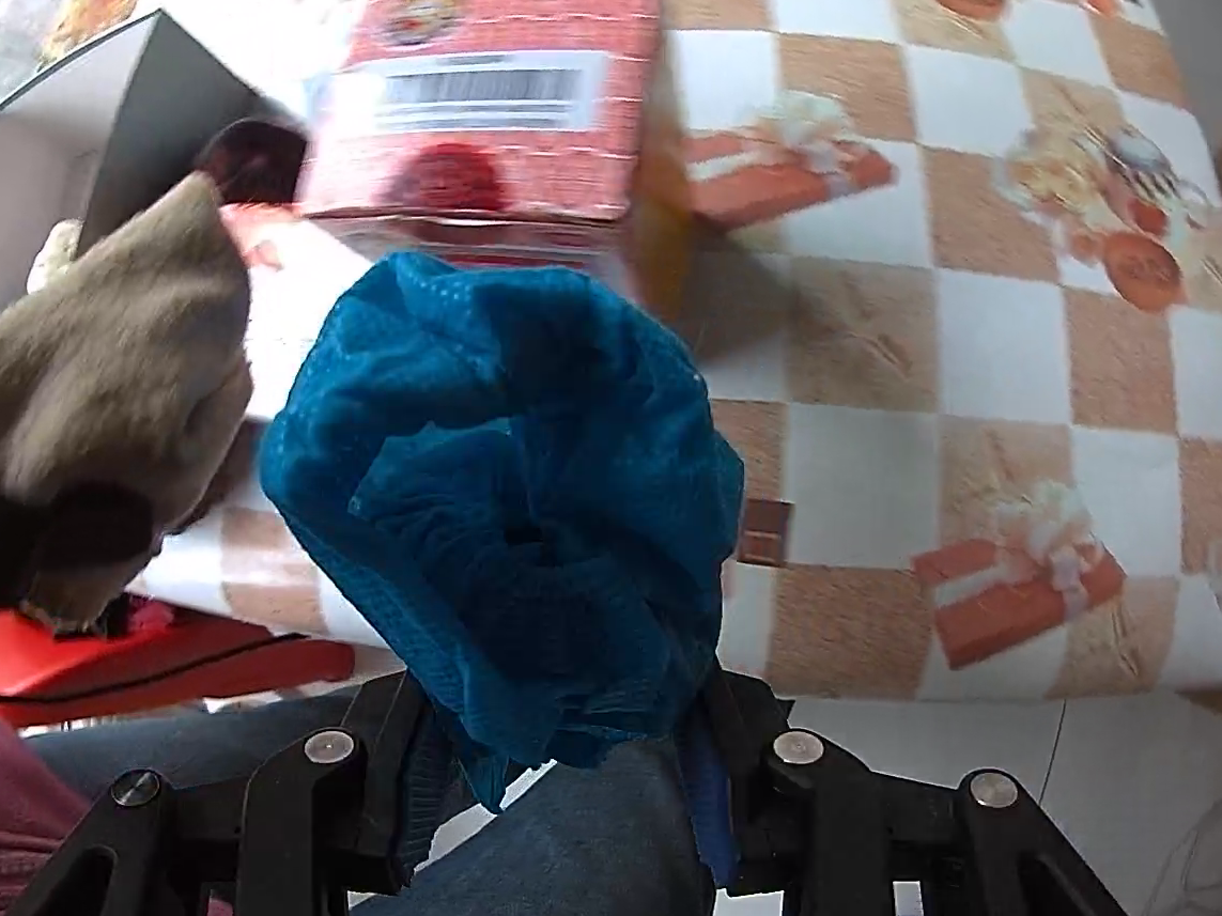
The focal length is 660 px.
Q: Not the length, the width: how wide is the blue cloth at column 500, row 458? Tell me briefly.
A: The blue cloth at column 500, row 458 is roughly 0.050m across.
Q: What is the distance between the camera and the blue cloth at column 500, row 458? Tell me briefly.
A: The camera is separated from the blue cloth at column 500, row 458 by 0.076m.
